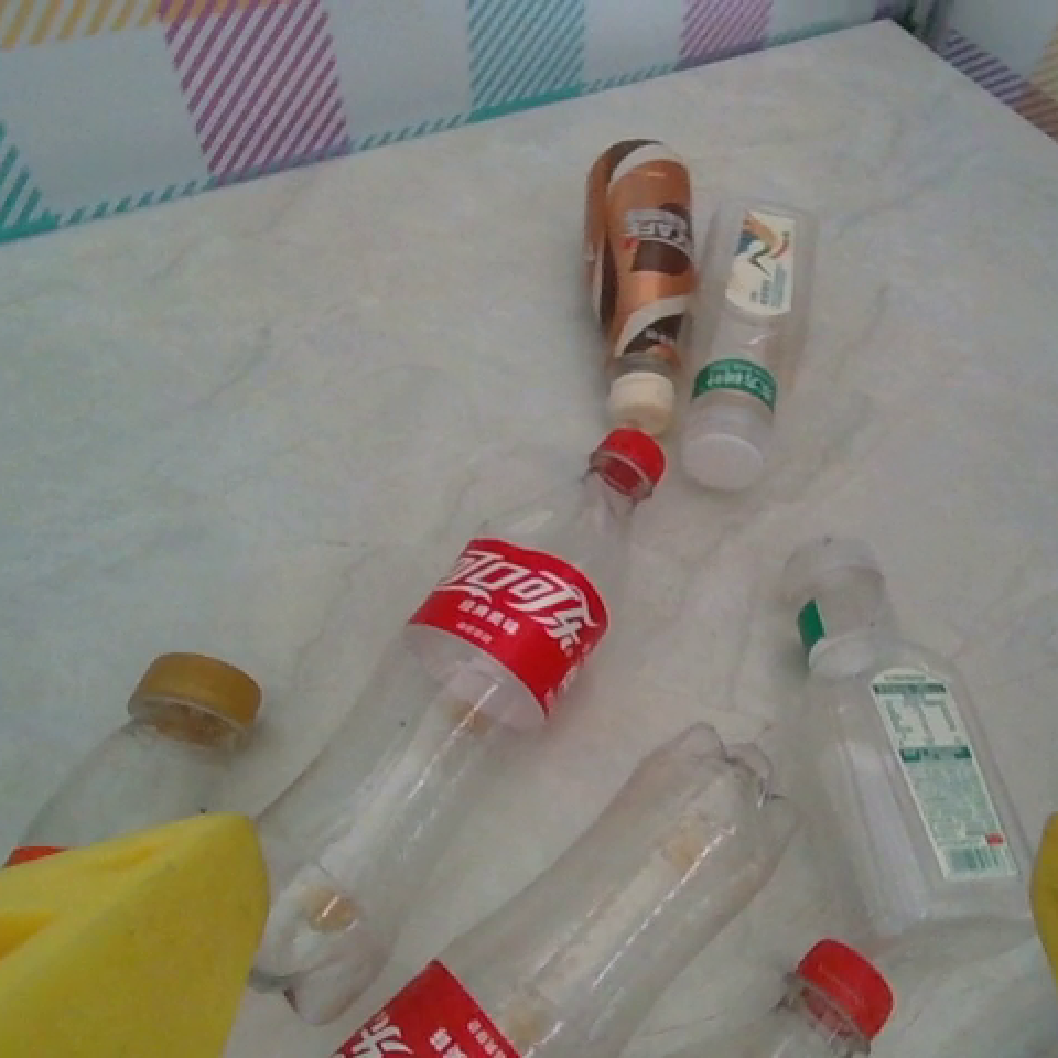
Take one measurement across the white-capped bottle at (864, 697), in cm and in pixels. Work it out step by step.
Physical size ≈ 15.4 cm
Endpoints: (805, 544), (953, 924)
Apparent size = √((953 - 805)² + (924 - 544)²) = 408 px
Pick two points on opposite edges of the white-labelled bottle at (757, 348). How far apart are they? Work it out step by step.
Physical size ≈ 5.2 cm
Endpoints: (693, 337), (799, 355)
Apparent size = √((799 - 693)² + (355 - 337)²) = 108 px
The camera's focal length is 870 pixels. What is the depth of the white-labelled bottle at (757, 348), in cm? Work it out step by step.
Depth = focal length × physical size / apparent size = 870 × 5.2 / 108 = 41.9 cm
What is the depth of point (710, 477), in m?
0.399
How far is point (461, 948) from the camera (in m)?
0.254
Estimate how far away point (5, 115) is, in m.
0.434
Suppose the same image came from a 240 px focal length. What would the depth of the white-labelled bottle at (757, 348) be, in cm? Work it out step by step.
Depth = focal length × physical size / apparent size = 240 × 5.2 / 108 = 11.6 cm
